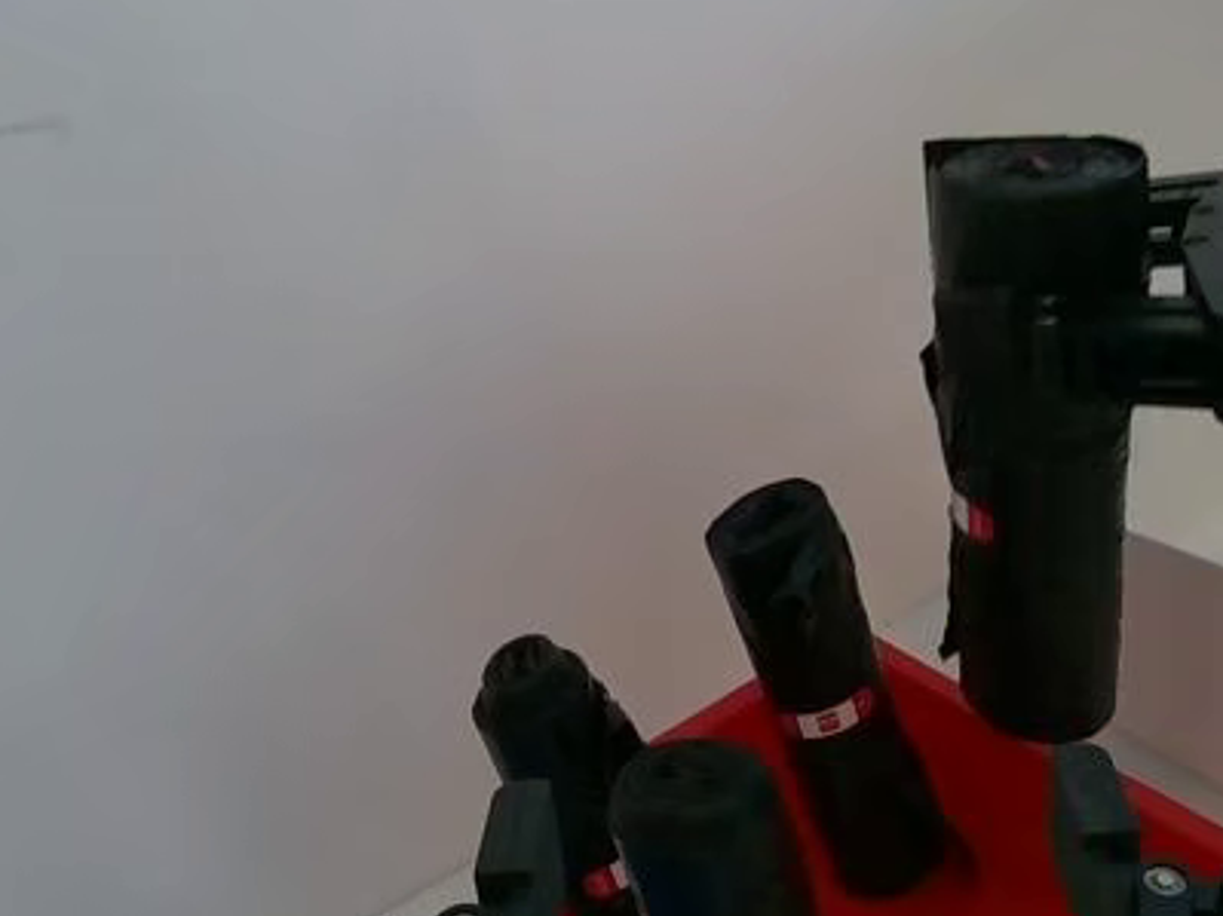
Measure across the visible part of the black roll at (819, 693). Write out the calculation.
Actual size ≈ 3.8 cm
Edges: (776, 710), (879, 671)
Size in the image = √((879 − 776)² + (710 − 671)²) = 110 px
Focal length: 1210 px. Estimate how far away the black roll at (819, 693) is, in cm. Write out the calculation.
Depth = focal length × actual size / size in the image = 1210 × 3.8 / 110 = 41.8 cm
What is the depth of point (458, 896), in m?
0.54
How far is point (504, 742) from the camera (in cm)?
35.6
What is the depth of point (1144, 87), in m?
0.66
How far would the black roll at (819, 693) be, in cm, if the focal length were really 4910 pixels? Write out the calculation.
Depth = focal length × actual size / size in the image = 4910 × 3.8 / 110 = 169.6 cm
